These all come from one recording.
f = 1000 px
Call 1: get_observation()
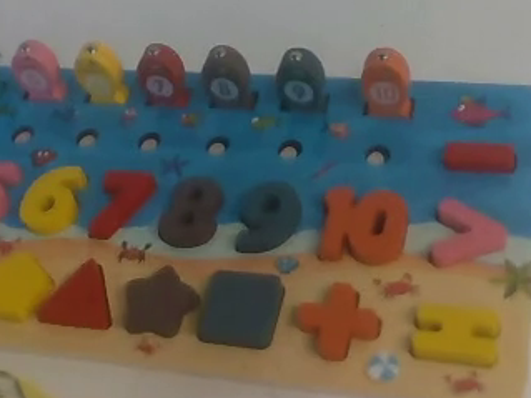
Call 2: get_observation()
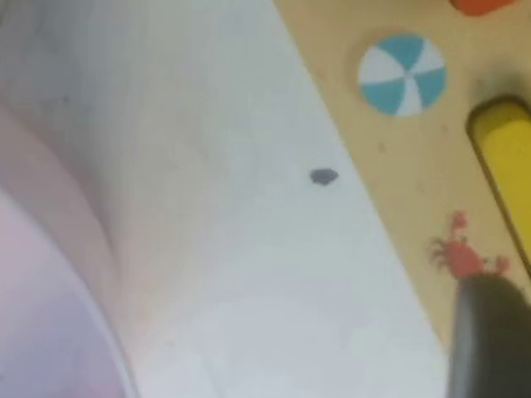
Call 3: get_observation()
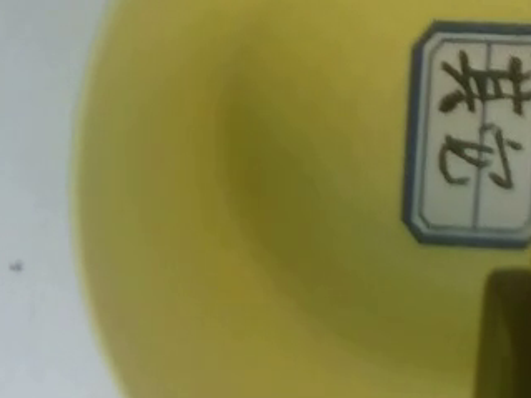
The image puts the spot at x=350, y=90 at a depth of 17 cm.
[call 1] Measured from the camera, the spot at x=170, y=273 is 47 cm away.
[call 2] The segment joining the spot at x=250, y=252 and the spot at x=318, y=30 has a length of 4 cm.
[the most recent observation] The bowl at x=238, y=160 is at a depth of 17 cm.
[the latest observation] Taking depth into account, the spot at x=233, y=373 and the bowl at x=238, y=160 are 4 cm apart.
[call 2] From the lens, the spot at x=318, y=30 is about 16 cm away.
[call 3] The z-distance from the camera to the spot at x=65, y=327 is 19 cm.
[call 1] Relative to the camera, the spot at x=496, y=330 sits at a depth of 41 cm.
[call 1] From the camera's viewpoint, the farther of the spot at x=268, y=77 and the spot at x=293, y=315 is the spot at x=268, y=77.
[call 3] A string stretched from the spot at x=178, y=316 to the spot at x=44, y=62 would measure 6 cm.
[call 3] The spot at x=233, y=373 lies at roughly 15 cm from the camera.
